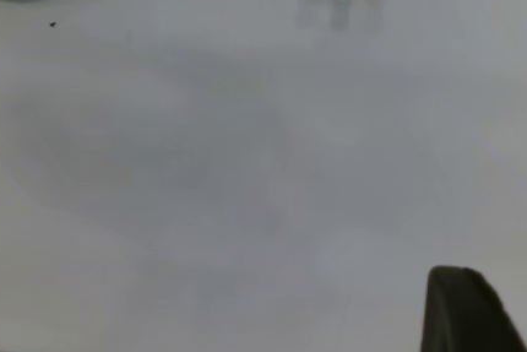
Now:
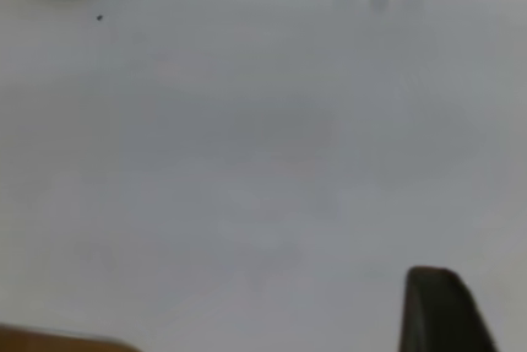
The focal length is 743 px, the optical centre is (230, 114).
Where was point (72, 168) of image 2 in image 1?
[14, 177]
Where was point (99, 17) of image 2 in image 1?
[52, 24]
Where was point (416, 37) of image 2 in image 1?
[374, 58]
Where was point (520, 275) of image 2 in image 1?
hidden
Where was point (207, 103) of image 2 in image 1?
[160, 115]
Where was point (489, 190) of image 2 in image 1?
[443, 214]
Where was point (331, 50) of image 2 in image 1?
[289, 67]
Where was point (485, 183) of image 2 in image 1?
[440, 206]
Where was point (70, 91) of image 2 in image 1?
[17, 97]
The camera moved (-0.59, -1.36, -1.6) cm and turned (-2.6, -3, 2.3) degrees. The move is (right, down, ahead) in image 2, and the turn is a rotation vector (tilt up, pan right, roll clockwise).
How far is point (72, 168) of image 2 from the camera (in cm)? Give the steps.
Match in image 1: (14, 177)
Lens distortion: small
With the camera's turn undone = (14, 177) rotated by (2.6, 3, -2.3) degrees = (58, 150)
Disparity in y = 150 - 168 = -18 px
Pixels from centre = 150 - 114 = 36 px
Depth = (focal length · move down - pixels from centre · move ahead) / disparity = (743 · (-1.36) - 36 · (-1.6)) / (-18) = (-1010.48 - (-57.6)) / (-18) = -952.88 / (-18) = 52.9 cm
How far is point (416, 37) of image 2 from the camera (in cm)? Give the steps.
Match in image 1: (374, 58)
Lens distortion: small
With the camera's turn undone = (374, 58) rotated by (2.6, 3, -2.3) degrees = (412, 16)
Disparity in y = 16 - 37 = -21 px
Pixels from centre = 16 - 114 = -98 px
Depth = (focal length · move down - pixels from centre · move ahead) / disparity = (743 · (-1.36) - (-98) · (-1.6)) / (-21) = (-1010.48 - 156.8) / (-21) = -1167.28 / (-21) = 55.6 cm
